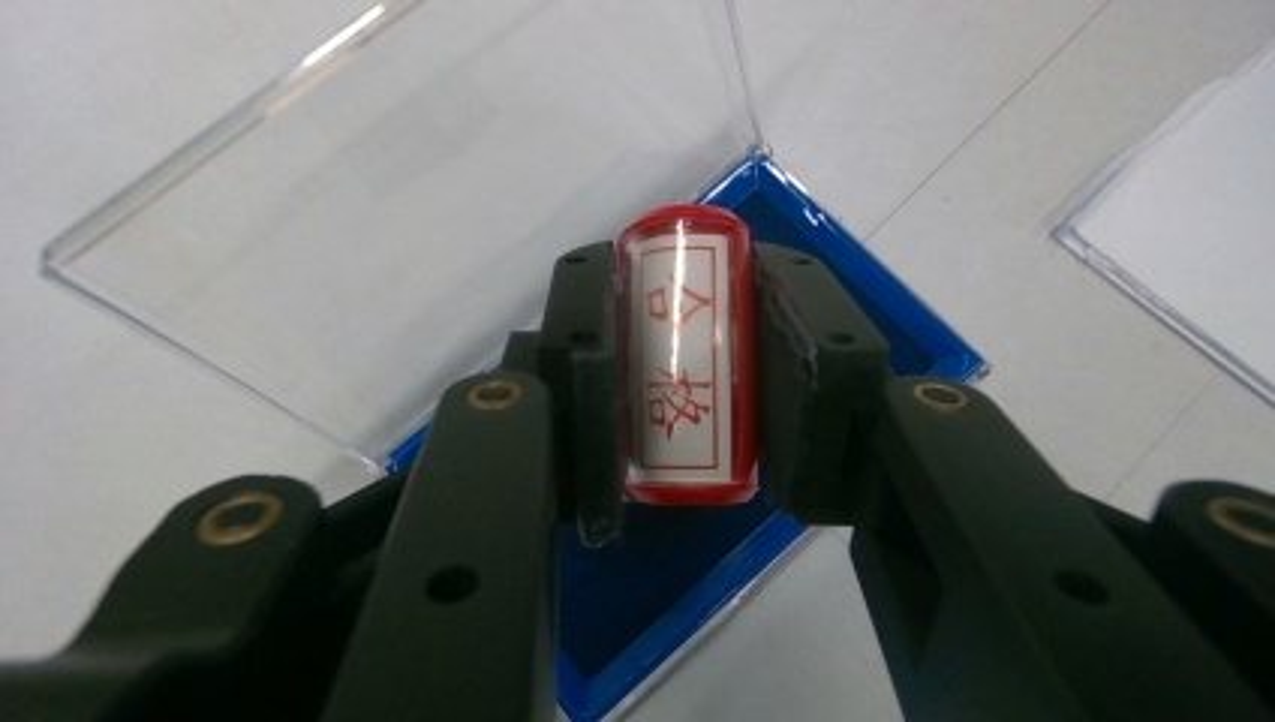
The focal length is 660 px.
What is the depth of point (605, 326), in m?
0.091
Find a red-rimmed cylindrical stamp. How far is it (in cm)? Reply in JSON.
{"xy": [684, 251], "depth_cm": 10.5}
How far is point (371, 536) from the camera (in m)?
0.076
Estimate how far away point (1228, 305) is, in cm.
17.4
